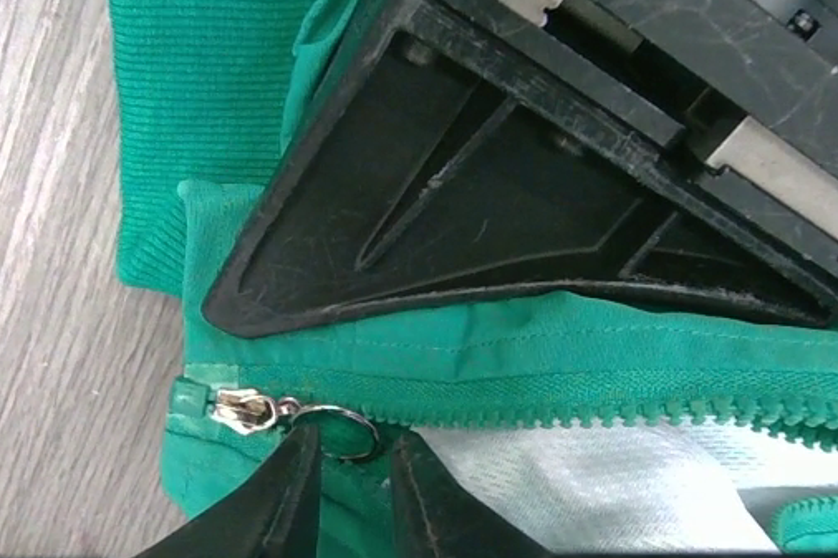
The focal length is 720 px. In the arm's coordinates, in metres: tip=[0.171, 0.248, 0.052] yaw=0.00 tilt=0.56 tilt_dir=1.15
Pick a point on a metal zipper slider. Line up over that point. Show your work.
Metal zipper slider: pixel (254, 413)
Where the gripper would land: (351, 442)
Offset right in the picture: about -0.019 m
Offset up in the picture: about 0.005 m
Picture right, in the arm's axes = (cos(yaw), sin(yaw)) = (cos(0.00), sin(0.00)) = (1.000, 0.000)
Picture up, in the arm's axes = (-sin(yaw), cos(yaw)) = (0.000, 1.000)
Move = offset right * picture right + offset up * picture up = -0.019 * (1.000, 0.000) + 0.005 * (0.000, 1.000) = (-0.019, 0.005) m
New position = tip + move = (0.171, 0.248) + (-0.019, 0.005) = (0.152, 0.253) m
Distance to move = sqrt((-0.019)^2 + 0.005^2) = 0.01965 m
Already lined up (within 0.02 m)? 0.01965 < 0.02, so yes
